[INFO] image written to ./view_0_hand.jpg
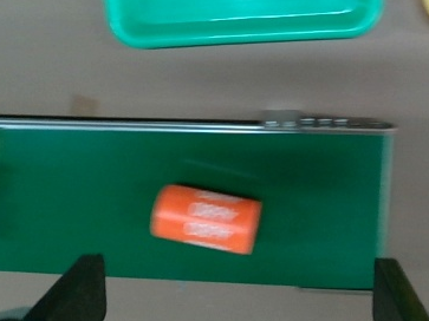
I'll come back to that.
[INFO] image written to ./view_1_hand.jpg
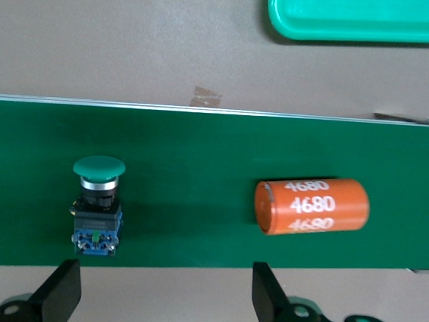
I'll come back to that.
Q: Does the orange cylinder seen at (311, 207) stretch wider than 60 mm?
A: No.
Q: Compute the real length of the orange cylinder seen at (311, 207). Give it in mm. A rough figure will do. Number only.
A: 95
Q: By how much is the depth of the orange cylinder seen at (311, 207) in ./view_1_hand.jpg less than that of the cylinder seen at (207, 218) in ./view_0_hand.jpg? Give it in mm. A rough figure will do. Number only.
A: 154
